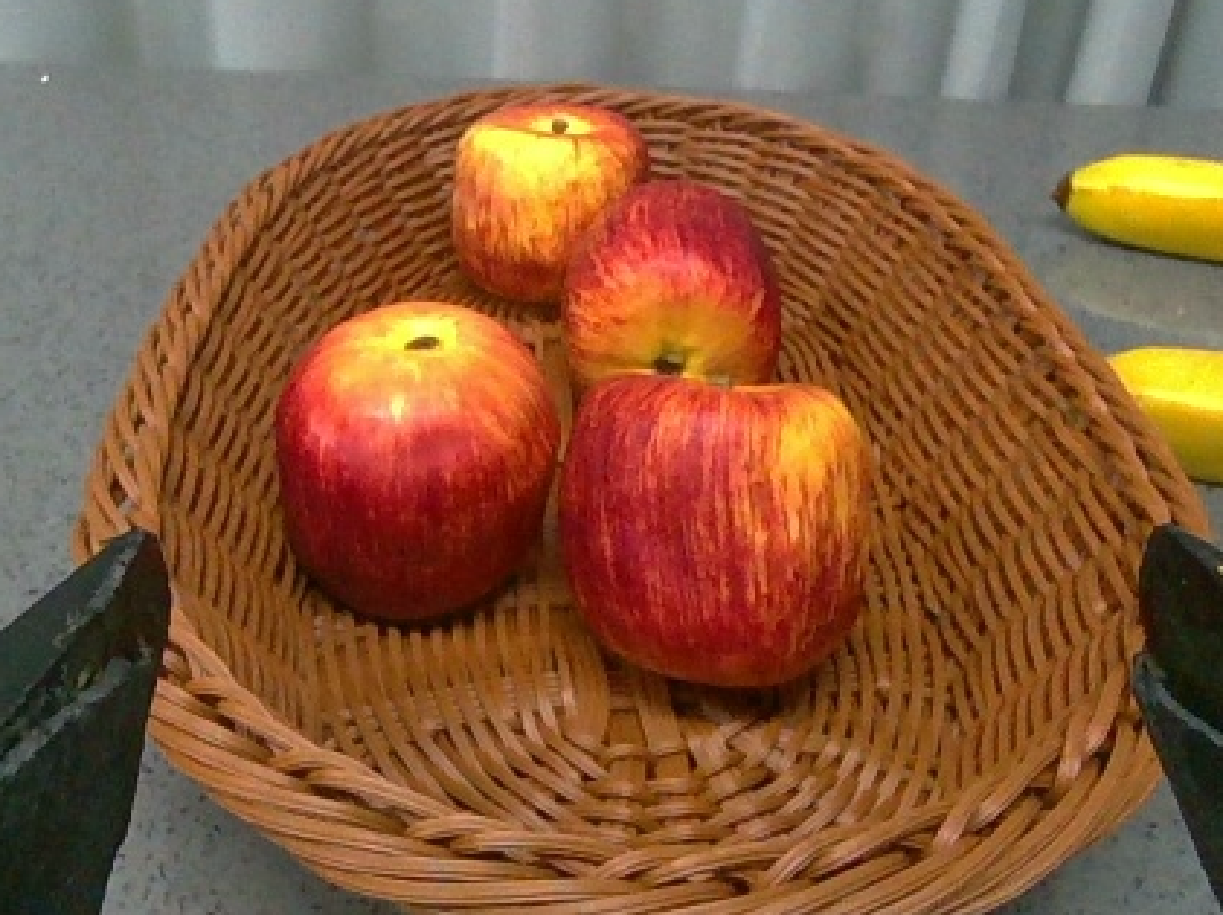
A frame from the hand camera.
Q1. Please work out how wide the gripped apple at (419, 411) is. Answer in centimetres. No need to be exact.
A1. My estimate is 6 cm.

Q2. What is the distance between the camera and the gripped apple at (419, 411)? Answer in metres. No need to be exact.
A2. Somewhere near 0.26 m.

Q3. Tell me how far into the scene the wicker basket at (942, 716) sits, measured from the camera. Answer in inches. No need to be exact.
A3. It's roughly 10 in from the lens.

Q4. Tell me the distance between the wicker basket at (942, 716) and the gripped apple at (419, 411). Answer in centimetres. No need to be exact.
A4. ~14 cm

